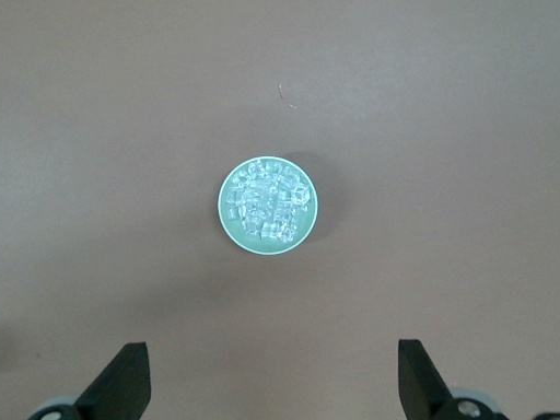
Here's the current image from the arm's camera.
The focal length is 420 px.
Need to know the nearer one: the spot at pixel (172, 392) or the bowl seen at (268, 207).
bowl seen at (268, 207)

